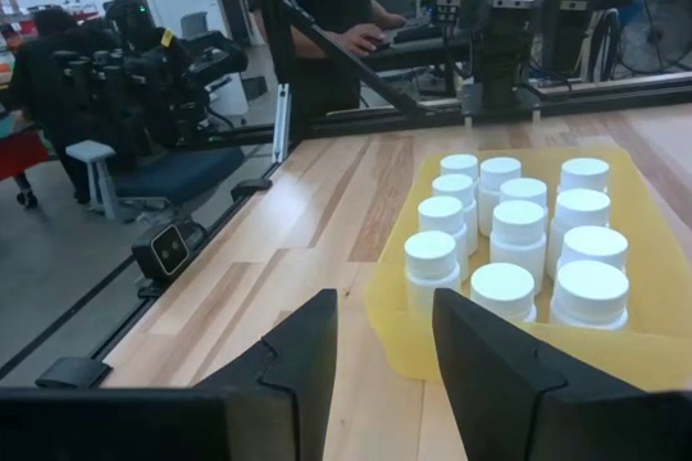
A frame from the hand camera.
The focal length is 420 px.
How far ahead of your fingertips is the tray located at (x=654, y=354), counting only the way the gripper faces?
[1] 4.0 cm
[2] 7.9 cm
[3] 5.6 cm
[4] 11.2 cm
2
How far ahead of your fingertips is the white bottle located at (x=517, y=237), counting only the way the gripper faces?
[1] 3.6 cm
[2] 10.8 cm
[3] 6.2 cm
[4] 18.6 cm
4
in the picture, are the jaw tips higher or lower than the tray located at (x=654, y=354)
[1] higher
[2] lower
1
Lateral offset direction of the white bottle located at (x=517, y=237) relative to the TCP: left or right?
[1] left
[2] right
2
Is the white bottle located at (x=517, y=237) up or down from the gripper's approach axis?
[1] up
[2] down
2
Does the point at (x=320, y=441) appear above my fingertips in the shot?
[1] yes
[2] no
2
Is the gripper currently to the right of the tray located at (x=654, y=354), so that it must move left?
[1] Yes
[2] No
2
